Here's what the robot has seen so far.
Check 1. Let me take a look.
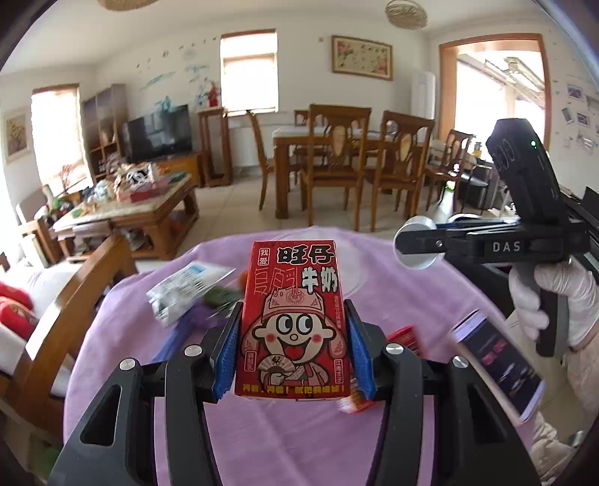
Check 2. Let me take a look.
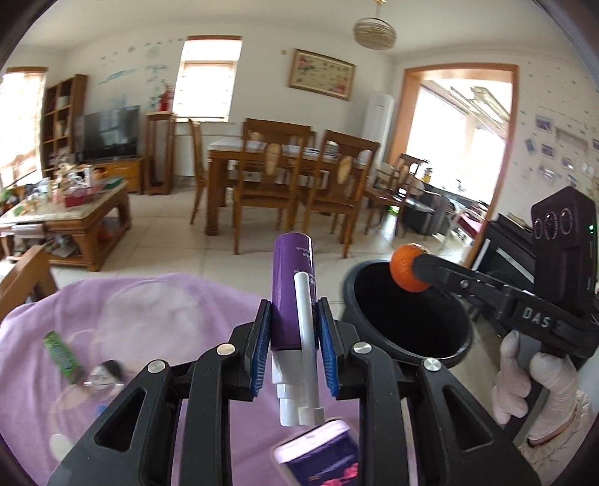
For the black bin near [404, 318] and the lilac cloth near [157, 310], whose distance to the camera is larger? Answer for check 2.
Comparing the black bin near [404, 318] with the lilac cloth near [157, 310], the object at greater depth is the black bin.
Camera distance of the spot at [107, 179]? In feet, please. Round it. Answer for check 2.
The spot at [107, 179] lies at roughly 5 feet from the camera.
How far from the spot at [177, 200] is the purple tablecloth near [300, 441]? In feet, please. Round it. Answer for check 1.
The purple tablecloth near [300, 441] and the spot at [177, 200] sit about 6 feet from each other.
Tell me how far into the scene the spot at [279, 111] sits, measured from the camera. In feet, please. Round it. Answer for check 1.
The spot at [279, 111] is at a depth of 10 feet.
